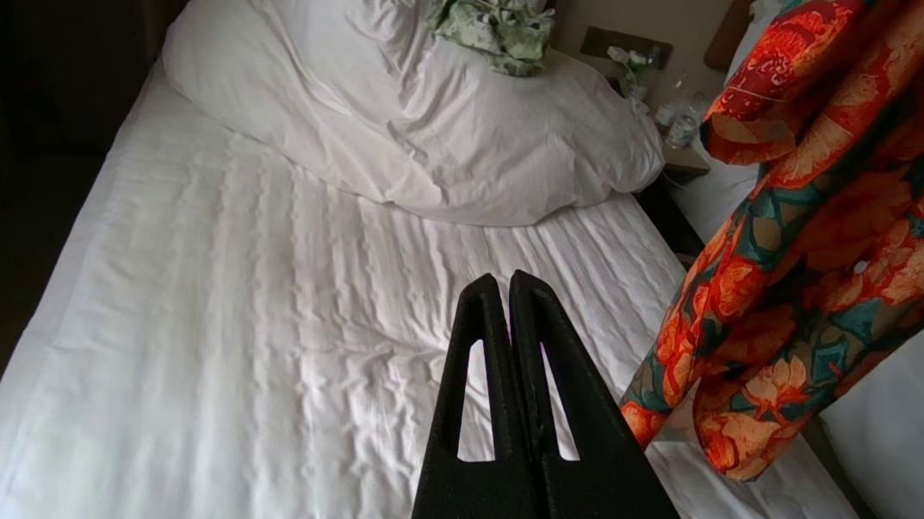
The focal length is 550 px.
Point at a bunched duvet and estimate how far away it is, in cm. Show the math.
Location: (421, 111)
Opposite edges: (376, 200), (438, 37)
Apparent span = √((438 − 376)² + (200 − 37)²) = 174 px
Actual span ≈ 32.6 cm
Depth = focal length × actual span / apparent span = 550 × 32.6 / 174 = 103.0 cm
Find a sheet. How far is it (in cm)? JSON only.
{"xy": [247, 343], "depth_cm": 78.3}
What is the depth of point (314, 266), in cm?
94.0
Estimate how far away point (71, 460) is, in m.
0.593
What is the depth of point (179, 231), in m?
0.911
